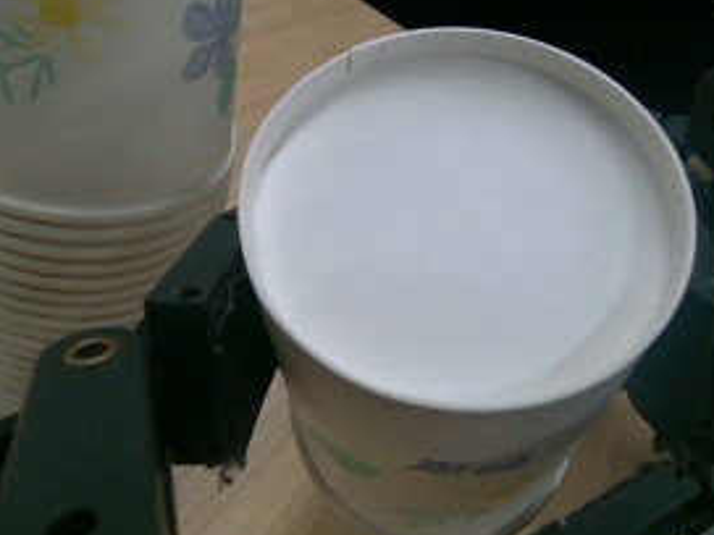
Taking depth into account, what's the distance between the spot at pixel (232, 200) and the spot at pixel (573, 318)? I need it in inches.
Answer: 9.2 in
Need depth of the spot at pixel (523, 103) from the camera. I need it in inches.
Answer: 3.2 in
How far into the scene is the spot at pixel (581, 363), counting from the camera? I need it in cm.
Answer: 6.6 cm
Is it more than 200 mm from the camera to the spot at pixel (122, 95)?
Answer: no
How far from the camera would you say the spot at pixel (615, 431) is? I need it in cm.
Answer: 26.1 cm
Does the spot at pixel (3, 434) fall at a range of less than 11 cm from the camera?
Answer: yes
